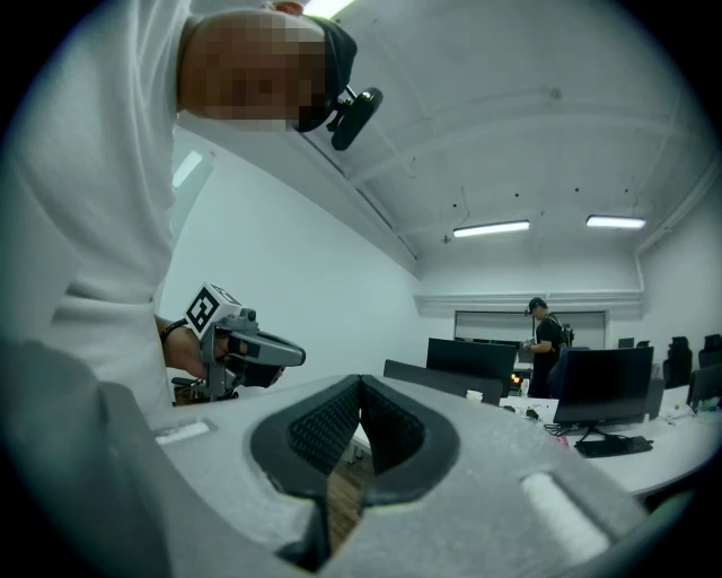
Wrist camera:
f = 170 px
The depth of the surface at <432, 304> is 13.5 ft.
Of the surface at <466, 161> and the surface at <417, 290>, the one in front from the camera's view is the surface at <466, 161>.
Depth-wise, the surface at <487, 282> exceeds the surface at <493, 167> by 5.2 ft.
